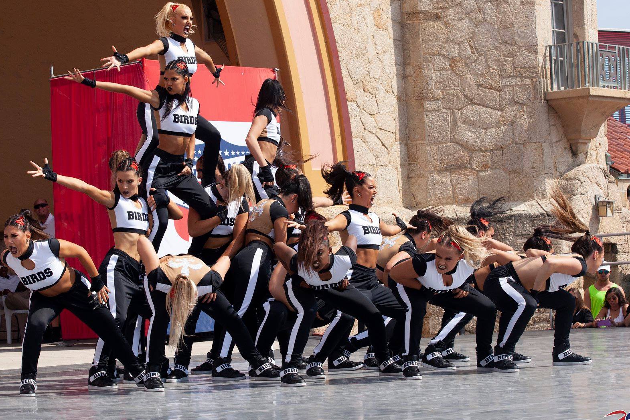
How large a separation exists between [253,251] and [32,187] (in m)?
18.9

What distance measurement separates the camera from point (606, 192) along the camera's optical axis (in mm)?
27923

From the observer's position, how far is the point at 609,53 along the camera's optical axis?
2786 cm

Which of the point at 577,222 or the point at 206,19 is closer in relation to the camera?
the point at 577,222

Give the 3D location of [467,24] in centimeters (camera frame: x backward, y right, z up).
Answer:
(-2632, 210, 255)

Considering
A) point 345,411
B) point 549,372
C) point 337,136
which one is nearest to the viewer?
point 345,411

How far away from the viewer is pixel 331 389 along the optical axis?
12258 mm

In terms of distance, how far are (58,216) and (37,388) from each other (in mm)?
8760

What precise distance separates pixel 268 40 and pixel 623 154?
656 inches

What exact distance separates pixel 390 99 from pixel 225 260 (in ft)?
40.7

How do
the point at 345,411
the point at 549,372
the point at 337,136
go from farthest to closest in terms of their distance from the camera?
the point at 337,136
the point at 549,372
the point at 345,411

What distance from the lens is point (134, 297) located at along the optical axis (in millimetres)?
14315

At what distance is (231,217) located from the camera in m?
15.3

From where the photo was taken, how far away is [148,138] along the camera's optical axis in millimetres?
16464

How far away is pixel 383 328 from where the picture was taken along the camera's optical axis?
548 inches

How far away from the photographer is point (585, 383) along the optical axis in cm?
1164

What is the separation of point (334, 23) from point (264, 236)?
10597 millimetres

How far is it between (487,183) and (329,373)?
11493mm

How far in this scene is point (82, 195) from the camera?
22656 mm

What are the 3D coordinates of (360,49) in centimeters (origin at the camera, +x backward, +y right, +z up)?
(-2574, 62, 217)

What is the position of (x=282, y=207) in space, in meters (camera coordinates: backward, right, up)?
(-14.61, -0.25, 0.02)

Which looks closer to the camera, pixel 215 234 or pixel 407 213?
pixel 215 234

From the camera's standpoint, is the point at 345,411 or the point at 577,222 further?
the point at 577,222
